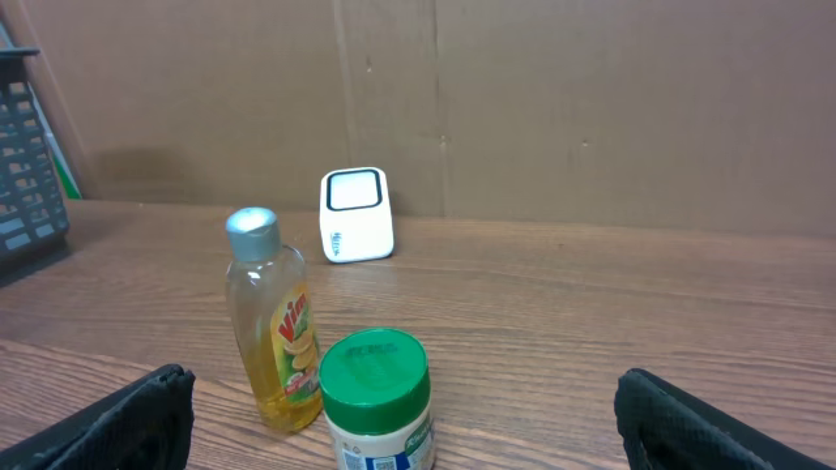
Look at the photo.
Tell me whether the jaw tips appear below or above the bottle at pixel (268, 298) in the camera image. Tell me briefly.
The jaw tips appear below the bottle at pixel (268, 298) in the camera image.
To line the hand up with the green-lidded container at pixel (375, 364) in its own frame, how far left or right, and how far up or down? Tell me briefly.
It's 2.4 cm left and 10.4 cm down.
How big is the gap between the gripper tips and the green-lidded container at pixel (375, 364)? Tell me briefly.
Around 16.4 cm to the green-lidded container.
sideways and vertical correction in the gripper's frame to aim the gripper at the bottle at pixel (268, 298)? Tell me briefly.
Go 9.4 cm left and 8.0 cm down.
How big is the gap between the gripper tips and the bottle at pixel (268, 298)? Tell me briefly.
Around 20.0 cm to the bottle at pixel (268, 298).
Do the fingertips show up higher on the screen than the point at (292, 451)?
Yes.
